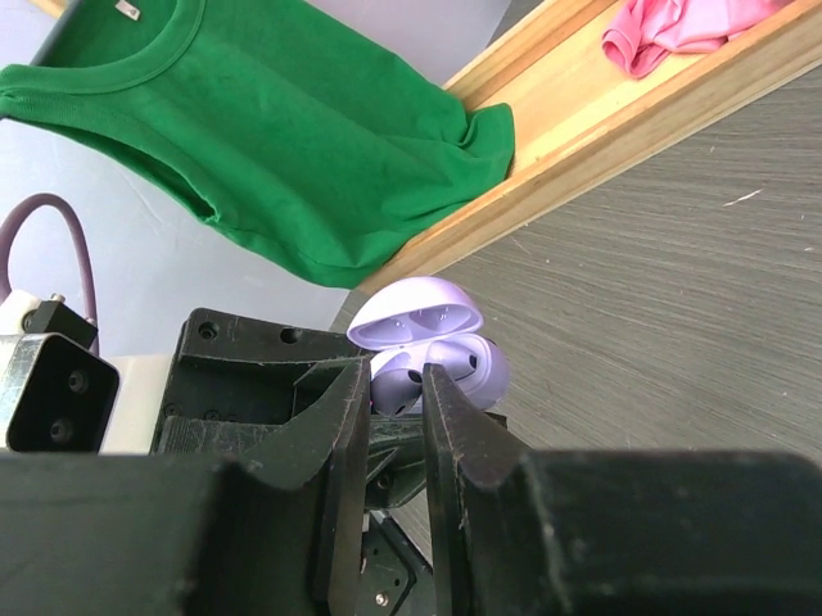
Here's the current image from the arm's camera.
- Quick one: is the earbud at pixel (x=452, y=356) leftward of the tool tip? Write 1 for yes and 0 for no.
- 0
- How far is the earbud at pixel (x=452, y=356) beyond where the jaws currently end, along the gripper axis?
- around 0.7 centimeters
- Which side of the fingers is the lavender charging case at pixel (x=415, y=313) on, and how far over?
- 0.6 centimeters right
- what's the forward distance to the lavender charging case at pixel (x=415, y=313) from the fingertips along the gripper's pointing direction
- around 2.0 centimeters
